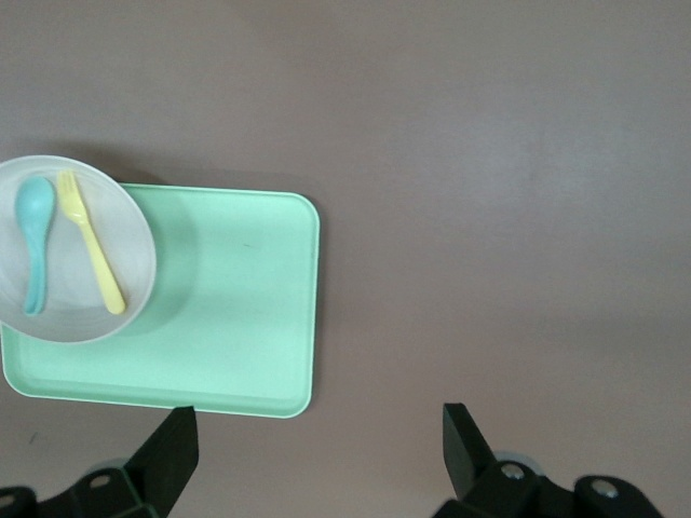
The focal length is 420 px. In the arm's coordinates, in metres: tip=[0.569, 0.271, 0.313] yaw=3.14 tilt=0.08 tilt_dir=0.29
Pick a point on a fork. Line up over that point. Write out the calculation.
Fork: at (70, 200)
Going straight down, the gripper lands at: (357, 274)
Gap right in the image ≈ -0.307 m
Gap up in the image ≈ 0.089 m
Image right, in the arm's axes = (cos(yaw), sin(yaw)) = (cos(3.14), sin(3.14)) = (-1.000, 0.002)
Image up, in the arm's axes = (-sin(yaw), cos(yaw)) = (-0.002, -1.000)
Move = gap right × image right + gap up × image up = -0.307 × (-1.000, 0.002) + 0.089 × (-0.002, -1.000) = (0.307, -0.090) m
Target = tip + move = (0.569, 0.271) + (0.307, -0.090) = (0.876, 0.181) m
Distance to move = √(0.307² + (-0.090)²) = 0.320 m
Lined up before the move (within 0.02 m)? 0.320 ≥ 0.02, so no
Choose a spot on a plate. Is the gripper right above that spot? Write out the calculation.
Plate: at (76, 315)
Going straight down, the gripper lands at: (357, 274)
Gap right in the image ≈ -0.329 m
Gap up in the image ≈ -0.045 m
Image right, in the arm's axes = (cos(yaw), sin(yaw)) = (cos(3.14), sin(3.14)) = (-1.000, 0.002)
Image up, in the arm's axes = (-sin(yaw), cos(yaw)) = (-0.002, -1.000)
Move = gap right × image right + gap up × image up = -0.329 × (-1.000, 0.002) + (-0.045) × (-0.002, -1.000) = (0.329, 0.044) m
Target = tip + move = (0.569, 0.271) + (0.329, 0.044) = (0.898, 0.315) m
Distance to move = √(0.329² + 0.044²) = 0.332 m
Lined up (within 0.02 m)? 0.332 ≥ 0.02, so no
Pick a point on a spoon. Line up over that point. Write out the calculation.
Spoon: at (35, 204)
Going straight down, the gripper lands at: (357, 274)
Gap right in the image ≈ -0.345 m
Gap up in the image ≈ 0.084 m
Image right, in the arm's axes = (cos(yaw), sin(yaw)) = (cos(3.14), sin(3.14)) = (-1.000, 0.002)
Image up, in the arm's axes = (-sin(yaw), cos(yaw)) = (-0.002, -1.000)
Move = gap right × image right + gap up × image up = -0.345 × (-1.000, 0.002) + 0.084 × (-0.002, -1.000) = (0.345, -0.085) m
Target = tip + move = (0.569, 0.271) + (0.345, -0.085) = (0.914, 0.186) m
Distance to move = √(0.345² + (-0.085)²) = 0.355 m
Lined up before the move (within 0.02 m)? 0.355 ≥ 0.02, so no
